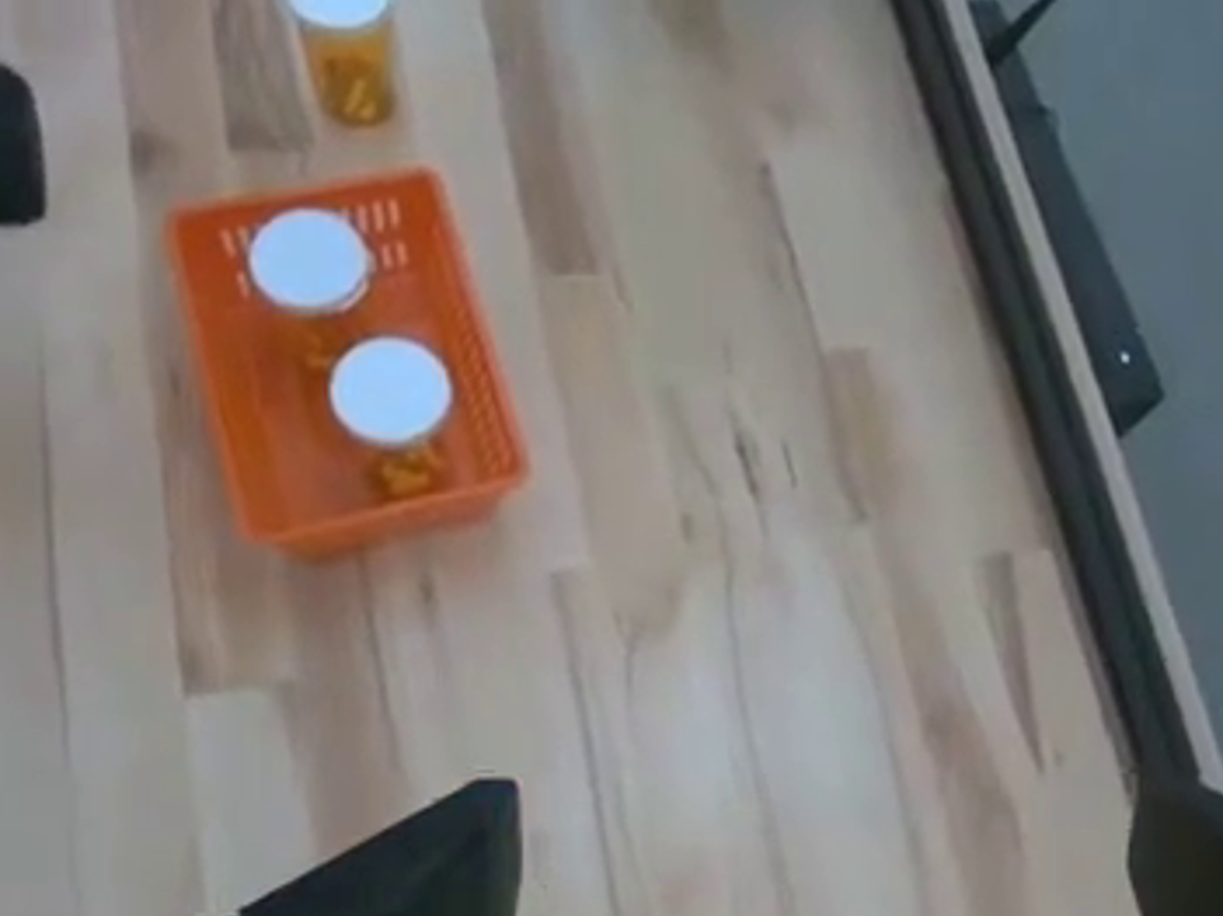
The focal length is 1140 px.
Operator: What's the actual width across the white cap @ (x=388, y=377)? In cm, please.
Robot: Around 4.5 centimetres.
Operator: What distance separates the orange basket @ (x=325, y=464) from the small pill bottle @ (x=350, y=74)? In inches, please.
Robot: Around 7.3 inches.
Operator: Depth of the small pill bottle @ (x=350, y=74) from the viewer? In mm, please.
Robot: Around 517 millimetres.
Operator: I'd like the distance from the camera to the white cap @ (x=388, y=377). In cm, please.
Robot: Around 43.8 centimetres.
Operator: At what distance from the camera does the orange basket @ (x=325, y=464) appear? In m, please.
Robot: Around 0.494 metres.
